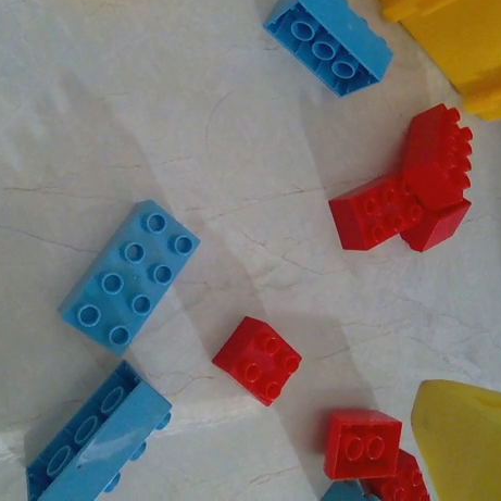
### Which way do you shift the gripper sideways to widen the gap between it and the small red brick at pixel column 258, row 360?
left

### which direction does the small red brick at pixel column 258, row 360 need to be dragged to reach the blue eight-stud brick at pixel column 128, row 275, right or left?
left

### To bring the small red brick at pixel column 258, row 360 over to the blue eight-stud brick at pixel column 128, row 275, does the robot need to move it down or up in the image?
up

